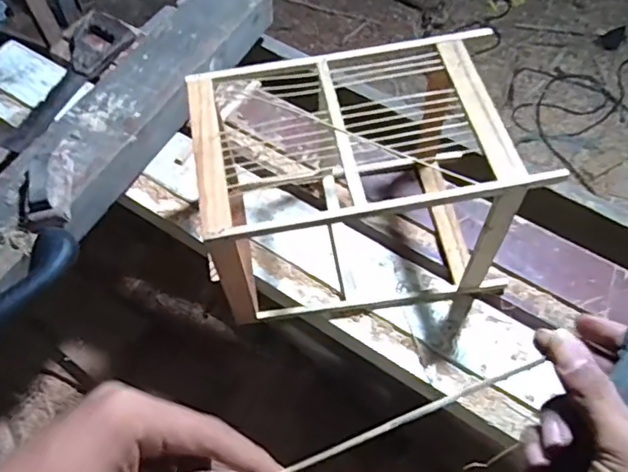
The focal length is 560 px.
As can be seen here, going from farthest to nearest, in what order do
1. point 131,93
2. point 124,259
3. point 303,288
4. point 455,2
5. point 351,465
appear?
point 455,2 > point 124,259 > point 351,465 > point 131,93 > point 303,288

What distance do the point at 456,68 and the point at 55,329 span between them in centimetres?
88.7

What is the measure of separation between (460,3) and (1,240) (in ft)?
6.10

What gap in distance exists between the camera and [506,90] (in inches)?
70.56

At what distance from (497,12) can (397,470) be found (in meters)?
1.72

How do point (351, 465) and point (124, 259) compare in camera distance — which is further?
point (124, 259)

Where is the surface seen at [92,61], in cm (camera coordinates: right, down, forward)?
(-38.1, -30.1, 97.1)

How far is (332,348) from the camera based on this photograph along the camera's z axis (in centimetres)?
107.8

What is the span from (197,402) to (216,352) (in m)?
0.10

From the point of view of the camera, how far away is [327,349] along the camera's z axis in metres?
1.08

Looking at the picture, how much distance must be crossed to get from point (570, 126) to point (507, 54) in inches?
14.47

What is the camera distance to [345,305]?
28.12 inches

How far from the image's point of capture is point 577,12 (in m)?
2.00

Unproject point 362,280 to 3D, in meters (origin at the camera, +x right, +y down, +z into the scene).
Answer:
(0.064, 0.058, 0.734)

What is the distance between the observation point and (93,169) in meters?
0.75

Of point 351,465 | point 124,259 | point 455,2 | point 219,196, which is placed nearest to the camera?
point 219,196

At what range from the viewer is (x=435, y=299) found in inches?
28.38

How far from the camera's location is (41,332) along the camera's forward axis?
1.08 m

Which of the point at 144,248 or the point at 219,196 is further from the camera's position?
the point at 144,248

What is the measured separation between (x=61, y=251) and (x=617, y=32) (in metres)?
1.99

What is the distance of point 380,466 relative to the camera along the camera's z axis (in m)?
0.92

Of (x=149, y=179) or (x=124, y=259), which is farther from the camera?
(x=124, y=259)

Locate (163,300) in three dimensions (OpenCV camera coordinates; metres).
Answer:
(-0.329, 0.141, 1.226)
